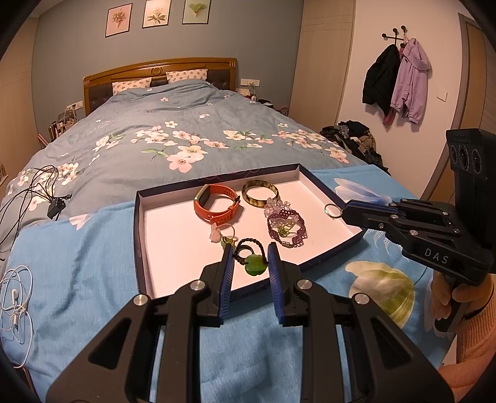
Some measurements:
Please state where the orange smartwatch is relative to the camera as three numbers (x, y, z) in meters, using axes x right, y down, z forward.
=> -0.038, 0.023, 0.250
